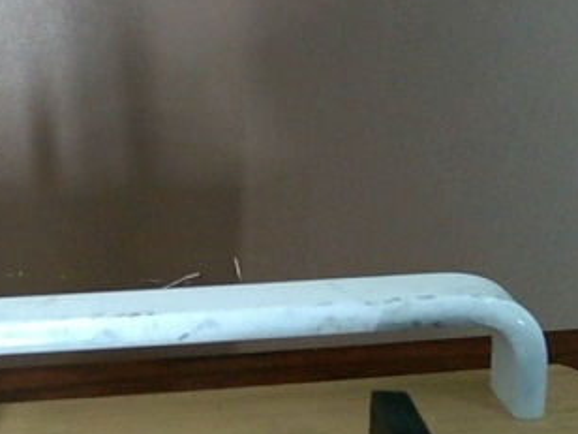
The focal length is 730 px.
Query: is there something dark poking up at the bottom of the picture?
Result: yes, there is
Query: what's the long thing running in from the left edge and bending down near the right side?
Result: it's a white bar handle.
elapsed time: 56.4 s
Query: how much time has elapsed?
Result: 56.4 s
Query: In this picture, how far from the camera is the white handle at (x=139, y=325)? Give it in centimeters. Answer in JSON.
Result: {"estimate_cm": 15.0}
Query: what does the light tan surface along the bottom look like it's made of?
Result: it looks like wood or a wood-look laminate.
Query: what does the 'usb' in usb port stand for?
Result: universal serial bus
